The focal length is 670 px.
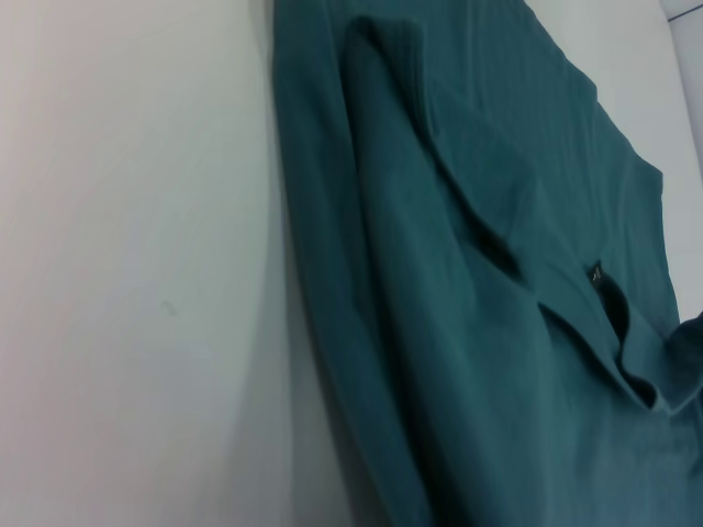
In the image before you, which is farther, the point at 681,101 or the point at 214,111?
the point at 681,101

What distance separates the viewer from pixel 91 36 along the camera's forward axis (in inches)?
7.16

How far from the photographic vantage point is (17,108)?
0.524ft

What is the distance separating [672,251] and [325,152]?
0.555 meters

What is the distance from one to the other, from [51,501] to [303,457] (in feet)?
0.264

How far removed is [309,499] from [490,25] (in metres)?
0.326

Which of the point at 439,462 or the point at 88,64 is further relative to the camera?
the point at 439,462

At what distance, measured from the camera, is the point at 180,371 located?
0.178 m

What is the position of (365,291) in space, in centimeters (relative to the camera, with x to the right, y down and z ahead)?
(0.7, 0.8, 22.9)

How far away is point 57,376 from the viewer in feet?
0.497

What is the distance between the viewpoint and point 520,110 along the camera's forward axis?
0.426m

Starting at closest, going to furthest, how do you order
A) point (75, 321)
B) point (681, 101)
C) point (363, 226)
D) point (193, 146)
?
point (75, 321), point (193, 146), point (363, 226), point (681, 101)

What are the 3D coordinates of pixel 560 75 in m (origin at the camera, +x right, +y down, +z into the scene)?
(0.164, -0.146, 0.511)

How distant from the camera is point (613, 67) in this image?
67.7 cm

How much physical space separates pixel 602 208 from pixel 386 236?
32.9 centimetres

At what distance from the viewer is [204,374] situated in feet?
0.605

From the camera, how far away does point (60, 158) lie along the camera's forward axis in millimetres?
166

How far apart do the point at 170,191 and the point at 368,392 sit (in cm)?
8.8

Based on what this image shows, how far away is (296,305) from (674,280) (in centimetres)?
55.5

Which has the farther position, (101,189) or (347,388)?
(347,388)

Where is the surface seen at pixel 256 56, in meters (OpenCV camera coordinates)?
(-0.031, -0.074, 0.236)

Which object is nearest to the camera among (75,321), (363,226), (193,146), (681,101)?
(75,321)

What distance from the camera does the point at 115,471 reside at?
0.157 metres
